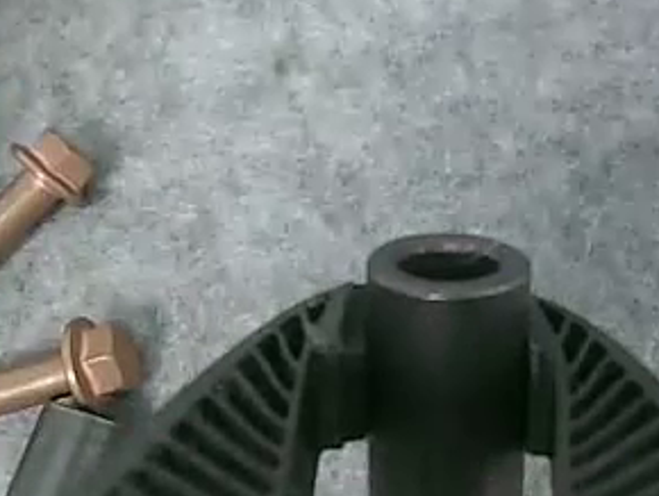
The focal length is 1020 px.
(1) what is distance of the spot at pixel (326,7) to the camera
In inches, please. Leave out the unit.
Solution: 10.1
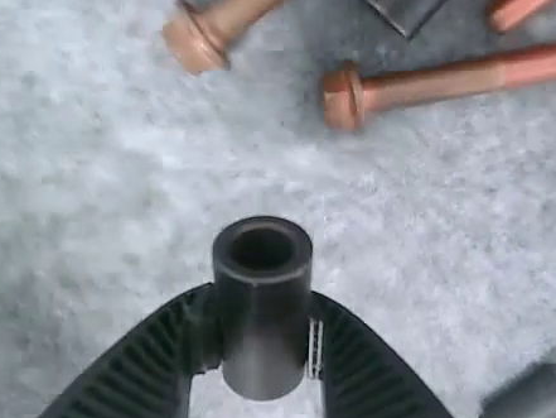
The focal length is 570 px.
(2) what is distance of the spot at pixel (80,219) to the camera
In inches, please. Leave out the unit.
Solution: 7.0
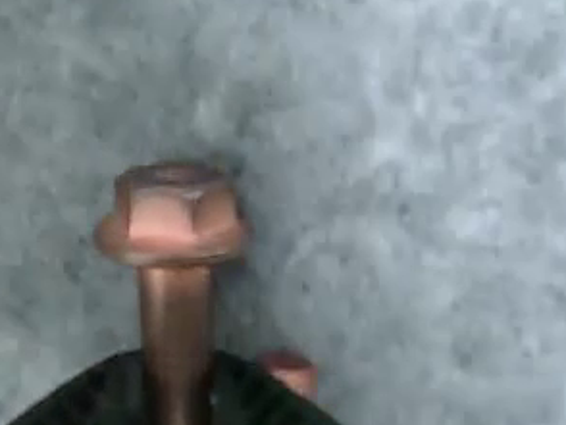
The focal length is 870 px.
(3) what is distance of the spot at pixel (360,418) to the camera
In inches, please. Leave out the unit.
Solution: 5.0
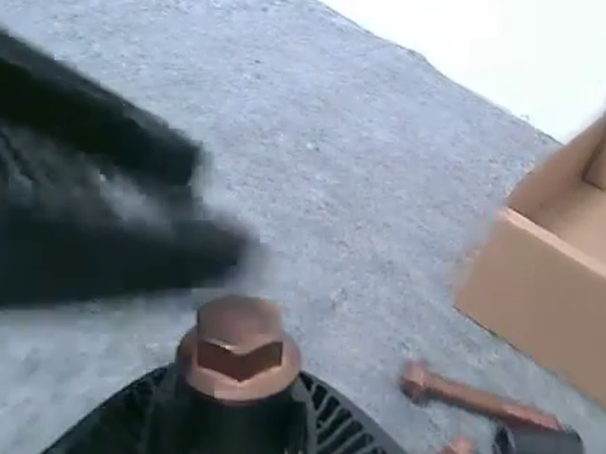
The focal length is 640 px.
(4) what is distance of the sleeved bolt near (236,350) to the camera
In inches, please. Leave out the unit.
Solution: 4.4
